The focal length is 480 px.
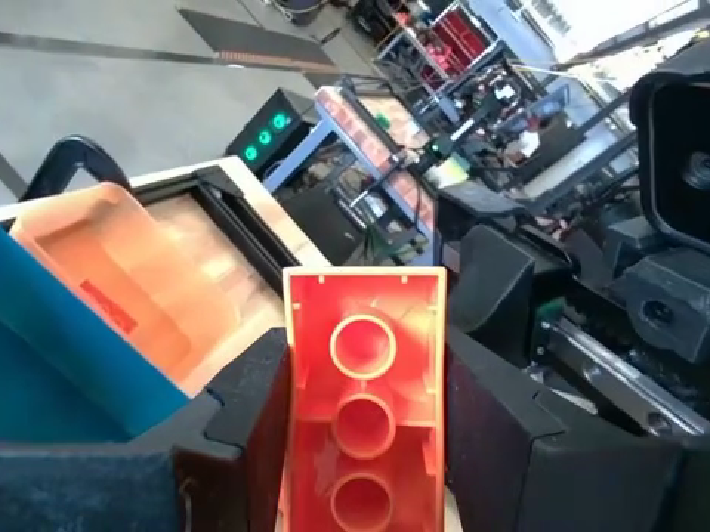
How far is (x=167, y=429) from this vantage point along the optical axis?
6.1 centimetres

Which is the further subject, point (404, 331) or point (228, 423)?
point (404, 331)

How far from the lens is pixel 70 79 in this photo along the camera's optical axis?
217.0 centimetres

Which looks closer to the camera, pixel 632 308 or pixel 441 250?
pixel 632 308

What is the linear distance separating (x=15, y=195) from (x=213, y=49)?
2.437 m

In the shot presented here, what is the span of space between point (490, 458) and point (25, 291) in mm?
388

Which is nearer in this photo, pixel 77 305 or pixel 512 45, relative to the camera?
pixel 77 305

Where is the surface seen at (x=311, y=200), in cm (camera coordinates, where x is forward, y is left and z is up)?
(255.0, 23.8, 35.0)

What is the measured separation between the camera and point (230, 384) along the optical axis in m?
0.075

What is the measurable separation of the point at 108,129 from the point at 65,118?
0.663 feet

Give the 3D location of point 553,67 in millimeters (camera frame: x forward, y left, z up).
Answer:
(4278, -1706, 1718)

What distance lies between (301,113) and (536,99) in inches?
87.73

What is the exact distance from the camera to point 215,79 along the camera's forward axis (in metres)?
3.376

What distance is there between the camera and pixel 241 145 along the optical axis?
265.0 centimetres

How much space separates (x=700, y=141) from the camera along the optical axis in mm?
121

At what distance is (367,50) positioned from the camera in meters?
5.337

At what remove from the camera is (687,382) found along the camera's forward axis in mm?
124
